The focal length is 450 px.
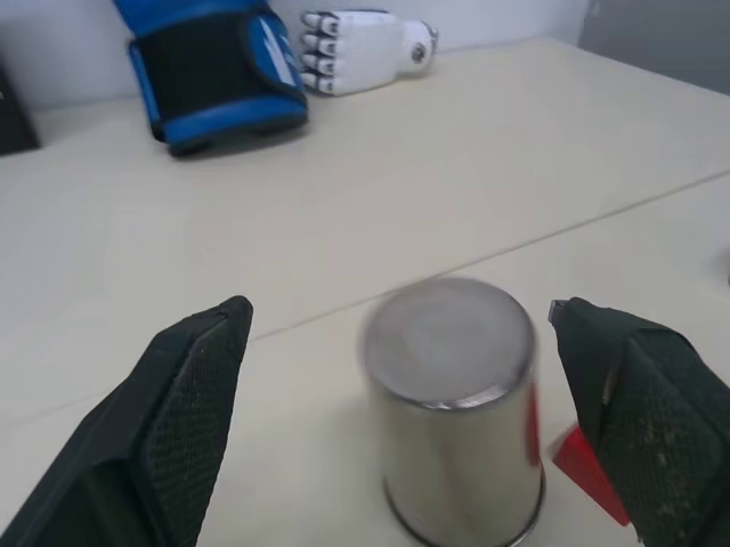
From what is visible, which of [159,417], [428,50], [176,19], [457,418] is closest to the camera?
[159,417]

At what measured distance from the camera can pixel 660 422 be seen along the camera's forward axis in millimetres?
65

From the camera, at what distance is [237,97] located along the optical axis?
0.408m

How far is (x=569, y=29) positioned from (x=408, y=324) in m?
0.786

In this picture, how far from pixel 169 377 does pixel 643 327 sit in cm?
7.6

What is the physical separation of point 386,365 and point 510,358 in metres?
0.033

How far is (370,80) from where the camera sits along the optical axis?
525 millimetres

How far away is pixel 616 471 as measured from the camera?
0.075 meters

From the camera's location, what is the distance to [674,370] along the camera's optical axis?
65 mm

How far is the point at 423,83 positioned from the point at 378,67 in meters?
0.063

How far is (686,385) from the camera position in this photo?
0.205 feet

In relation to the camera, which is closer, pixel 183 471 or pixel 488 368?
pixel 183 471

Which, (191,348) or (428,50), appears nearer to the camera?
(191,348)

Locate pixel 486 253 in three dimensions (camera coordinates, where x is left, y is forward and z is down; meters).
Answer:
(-0.078, 0.291, -0.014)

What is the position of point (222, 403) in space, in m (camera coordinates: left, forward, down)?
(0.026, 0.083, 0.024)

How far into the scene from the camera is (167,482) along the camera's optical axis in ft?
0.202

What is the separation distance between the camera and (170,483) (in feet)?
0.205

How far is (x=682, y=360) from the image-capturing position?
0.067 meters

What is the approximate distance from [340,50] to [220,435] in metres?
0.484

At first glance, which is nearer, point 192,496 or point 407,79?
point 192,496

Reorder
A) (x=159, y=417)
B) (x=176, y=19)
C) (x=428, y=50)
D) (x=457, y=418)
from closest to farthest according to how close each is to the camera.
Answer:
(x=159, y=417)
(x=457, y=418)
(x=176, y=19)
(x=428, y=50)

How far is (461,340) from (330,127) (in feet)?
1.244

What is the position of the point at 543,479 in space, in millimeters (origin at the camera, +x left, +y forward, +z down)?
(-69, 171, 79)
